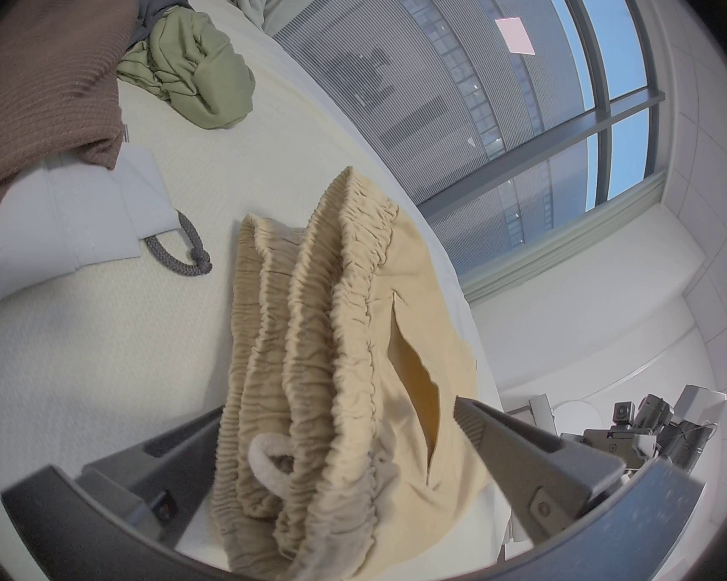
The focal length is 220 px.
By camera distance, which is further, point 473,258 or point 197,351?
point 473,258

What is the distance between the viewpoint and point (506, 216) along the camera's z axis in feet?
4.779

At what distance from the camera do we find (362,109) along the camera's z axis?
3.035 feet

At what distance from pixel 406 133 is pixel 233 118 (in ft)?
4.082

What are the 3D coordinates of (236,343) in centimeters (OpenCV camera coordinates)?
(-4.9, 2.0, 7.5)

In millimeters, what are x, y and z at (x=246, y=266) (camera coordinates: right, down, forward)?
(-53, -11, 92)

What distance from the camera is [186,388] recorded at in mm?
56

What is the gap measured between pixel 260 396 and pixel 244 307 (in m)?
0.039

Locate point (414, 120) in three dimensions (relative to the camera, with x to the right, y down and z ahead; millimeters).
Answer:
(287, -914, 996)

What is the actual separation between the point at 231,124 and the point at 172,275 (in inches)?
5.12

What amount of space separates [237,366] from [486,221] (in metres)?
1.782

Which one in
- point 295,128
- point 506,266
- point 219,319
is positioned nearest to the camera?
point 219,319

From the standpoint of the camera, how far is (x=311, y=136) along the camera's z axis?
10.10 inches

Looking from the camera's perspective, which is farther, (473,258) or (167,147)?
(473,258)

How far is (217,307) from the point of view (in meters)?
0.079

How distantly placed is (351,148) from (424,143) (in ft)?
3.122

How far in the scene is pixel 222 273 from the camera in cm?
8.7

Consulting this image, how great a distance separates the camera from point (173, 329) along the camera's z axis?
60mm

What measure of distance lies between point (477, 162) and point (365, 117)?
768 mm

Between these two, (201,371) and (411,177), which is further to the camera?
(411,177)

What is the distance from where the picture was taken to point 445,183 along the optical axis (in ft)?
4.390

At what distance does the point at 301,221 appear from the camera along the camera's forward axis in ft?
0.517

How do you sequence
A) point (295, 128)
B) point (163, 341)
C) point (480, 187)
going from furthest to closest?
point (480, 187), point (295, 128), point (163, 341)
